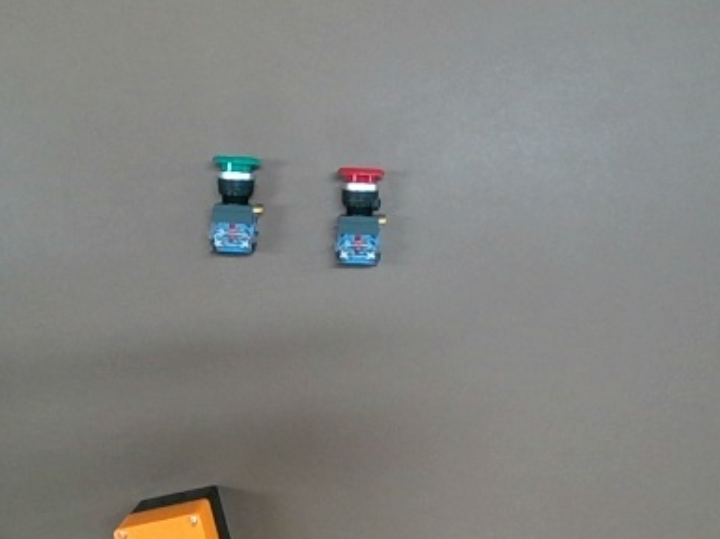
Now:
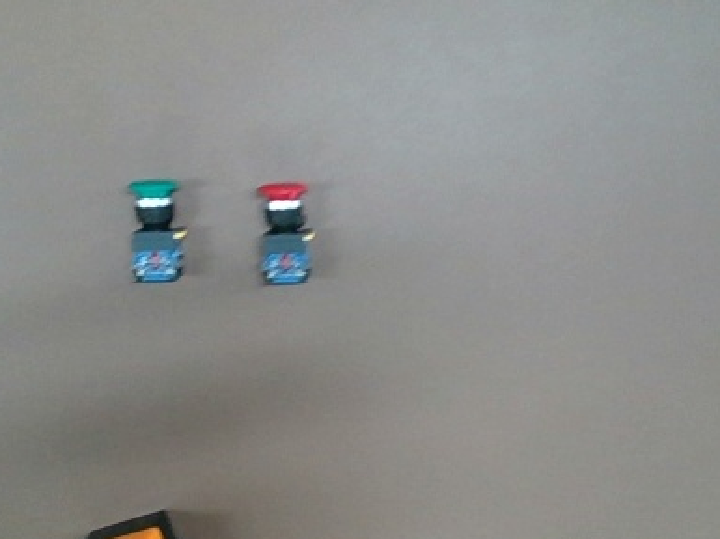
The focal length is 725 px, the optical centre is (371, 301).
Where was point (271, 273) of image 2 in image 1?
[344, 253]
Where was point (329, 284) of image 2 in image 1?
[397, 269]
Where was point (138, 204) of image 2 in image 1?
[222, 176]
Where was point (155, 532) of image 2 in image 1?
[205, 504]
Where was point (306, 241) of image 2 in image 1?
[380, 224]
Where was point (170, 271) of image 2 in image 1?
[246, 244]
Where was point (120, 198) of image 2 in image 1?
[204, 171]
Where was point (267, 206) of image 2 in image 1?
[345, 187]
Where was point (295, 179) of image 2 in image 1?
[374, 165]
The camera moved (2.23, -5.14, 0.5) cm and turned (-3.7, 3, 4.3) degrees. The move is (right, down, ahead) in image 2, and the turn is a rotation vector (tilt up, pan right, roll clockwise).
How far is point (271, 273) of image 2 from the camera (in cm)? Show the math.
Match in image 1: (344, 253)
Lens distortion: small
Without the rotation = (344, 253) rotated by (3.7, -3, -4.3) degrees = (300, 209)
Disparity in y = 209 − 273 = -64 px
Pixels from centre = 209 − 301 = -92 px
Depth = (focal length × move down − pixels from centre × move ahead) ÷ disparity = (725 × (-5.14) − (-92) × 0.5) ÷ (-64) = (-3726.5 − (-46)) ÷ (-64) = -3680.5 ÷ (-64) = 57.5 cm
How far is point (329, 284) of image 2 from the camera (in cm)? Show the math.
Match in image 1: (397, 269)
Lens distortion: small
Without the rotation = (397, 269) rotated by (3.7, -3, -4.3) degrees = (355, 222)
Disparity in y = 222 − 284 = -62 px
Pixels from centre = 222 − 301 = -79 px
Depth = (focal length × move down − pixels from centre × move ahead) ÷ disparity = (725 × (-5.14) − (-79) × 0.5) ÷ (-62) = (-3726.5 − (-39.5)) ÷ (-62) = -3687 ÷ (-62) = 59.5 cm
